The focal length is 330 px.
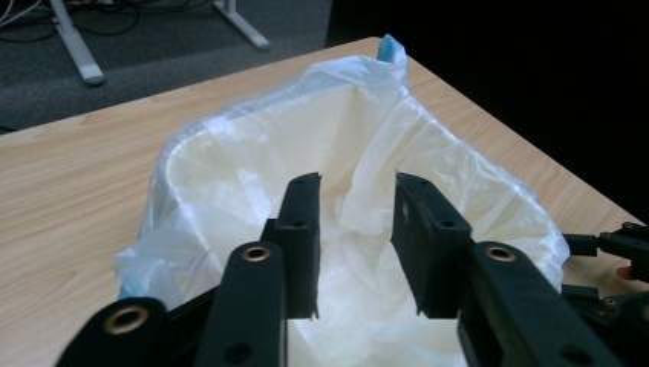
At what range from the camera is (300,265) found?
0.077 meters

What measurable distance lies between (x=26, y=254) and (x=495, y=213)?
334mm

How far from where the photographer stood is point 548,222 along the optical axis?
0.566 ft

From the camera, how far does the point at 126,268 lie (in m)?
0.118

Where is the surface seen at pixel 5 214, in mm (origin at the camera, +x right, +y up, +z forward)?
(-259, -25, 268)

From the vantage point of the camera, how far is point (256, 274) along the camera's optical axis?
6.4cm

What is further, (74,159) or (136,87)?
(136,87)

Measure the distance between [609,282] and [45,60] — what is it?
6.026 ft

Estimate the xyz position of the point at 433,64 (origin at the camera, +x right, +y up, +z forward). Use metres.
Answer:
(0.335, 0.365, 1.015)

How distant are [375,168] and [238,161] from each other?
0.334ft

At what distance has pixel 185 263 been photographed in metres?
0.125

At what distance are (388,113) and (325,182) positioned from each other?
8.5cm

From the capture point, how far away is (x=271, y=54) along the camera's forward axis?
1666 mm

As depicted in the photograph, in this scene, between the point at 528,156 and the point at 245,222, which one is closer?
the point at 245,222

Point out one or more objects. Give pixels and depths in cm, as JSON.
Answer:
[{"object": "thin translucent plastic bag", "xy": [429, 162], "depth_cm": 21.4}]

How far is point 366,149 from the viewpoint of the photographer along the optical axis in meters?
0.238

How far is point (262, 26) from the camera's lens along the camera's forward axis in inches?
71.63

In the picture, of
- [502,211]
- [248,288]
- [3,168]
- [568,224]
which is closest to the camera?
[248,288]
